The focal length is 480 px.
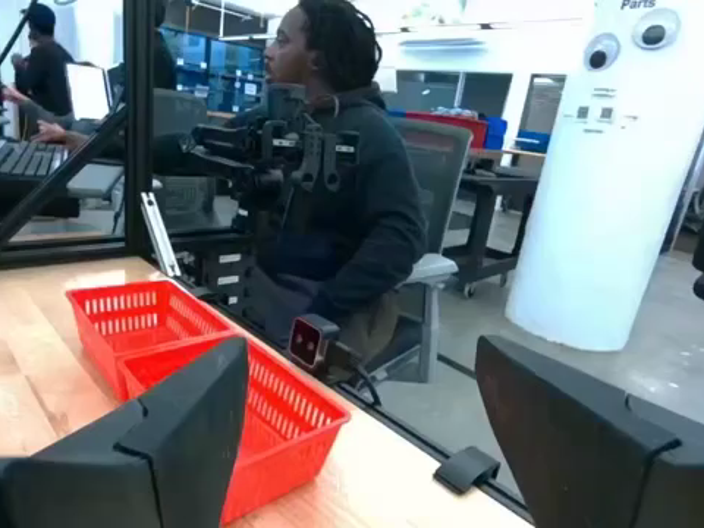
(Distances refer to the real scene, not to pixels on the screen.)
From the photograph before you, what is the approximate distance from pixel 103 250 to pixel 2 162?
376 mm

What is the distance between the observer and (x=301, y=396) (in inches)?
14.72

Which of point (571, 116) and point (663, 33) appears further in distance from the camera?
point (571, 116)

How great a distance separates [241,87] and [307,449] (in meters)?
4.20

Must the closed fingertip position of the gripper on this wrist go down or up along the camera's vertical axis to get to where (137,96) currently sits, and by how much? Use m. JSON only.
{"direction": "up", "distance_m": 0.271}

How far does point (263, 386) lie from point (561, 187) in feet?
5.68

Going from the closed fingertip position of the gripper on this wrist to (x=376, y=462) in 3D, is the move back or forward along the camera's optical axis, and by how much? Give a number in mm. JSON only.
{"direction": "forward", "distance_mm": 270}

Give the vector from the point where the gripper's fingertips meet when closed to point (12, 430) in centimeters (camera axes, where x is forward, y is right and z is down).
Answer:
(22.9, -26.1, 10.7)

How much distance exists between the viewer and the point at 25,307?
1.734 ft

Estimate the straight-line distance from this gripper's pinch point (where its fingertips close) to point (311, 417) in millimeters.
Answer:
280

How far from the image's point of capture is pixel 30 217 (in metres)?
0.64

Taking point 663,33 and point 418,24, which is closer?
point 663,33

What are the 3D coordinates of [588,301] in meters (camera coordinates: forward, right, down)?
(1.854, 0.889, 0.142)

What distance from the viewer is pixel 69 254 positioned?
0.68 m

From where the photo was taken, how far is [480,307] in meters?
2.57

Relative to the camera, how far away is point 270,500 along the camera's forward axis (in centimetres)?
32.0

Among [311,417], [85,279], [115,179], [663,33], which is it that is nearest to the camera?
[311,417]

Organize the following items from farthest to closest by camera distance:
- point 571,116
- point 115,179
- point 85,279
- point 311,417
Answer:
1. point 571,116
2. point 115,179
3. point 85,279
4. point 311,417

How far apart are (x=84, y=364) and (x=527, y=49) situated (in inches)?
166.37

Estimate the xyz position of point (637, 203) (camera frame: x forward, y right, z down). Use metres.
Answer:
(1.724, 0.989, -0.211)

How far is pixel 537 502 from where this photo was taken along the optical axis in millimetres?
85

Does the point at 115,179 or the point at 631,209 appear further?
the point at 631,209

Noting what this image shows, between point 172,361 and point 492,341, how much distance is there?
1.143 ft

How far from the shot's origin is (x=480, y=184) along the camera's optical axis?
225.6 cm

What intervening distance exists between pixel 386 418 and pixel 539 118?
4.01 metres

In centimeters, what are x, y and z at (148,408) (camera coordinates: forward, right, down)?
(6.8, -3.0, 2.2)

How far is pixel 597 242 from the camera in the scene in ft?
5.87
